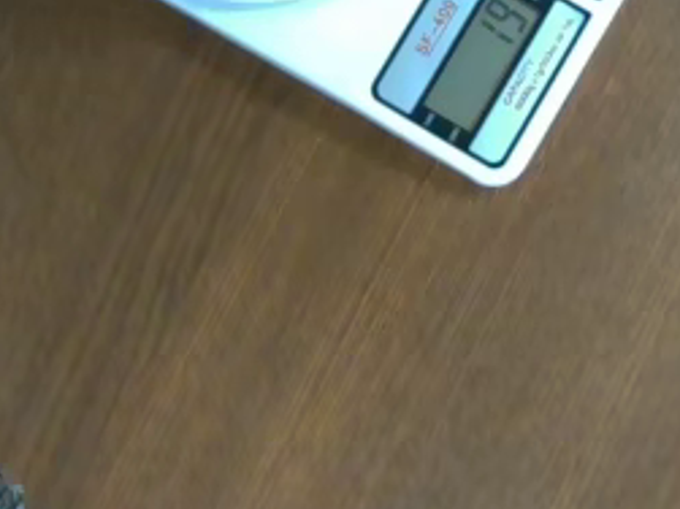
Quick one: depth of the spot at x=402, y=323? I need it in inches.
About 13.2 in.

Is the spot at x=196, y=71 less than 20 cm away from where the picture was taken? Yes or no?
No.

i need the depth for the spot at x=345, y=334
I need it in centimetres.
About 33.8 cm.

